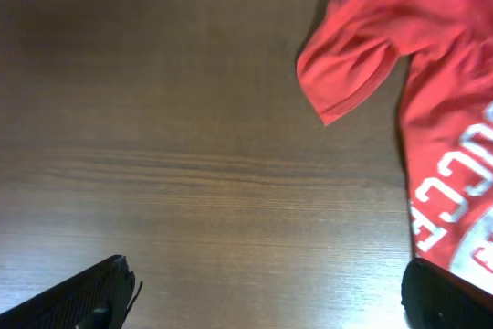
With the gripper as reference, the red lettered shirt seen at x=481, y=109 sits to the right.
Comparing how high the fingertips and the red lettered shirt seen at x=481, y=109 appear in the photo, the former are lower.
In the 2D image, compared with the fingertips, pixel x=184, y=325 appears lower.
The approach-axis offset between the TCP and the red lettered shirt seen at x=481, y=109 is 0.221m.
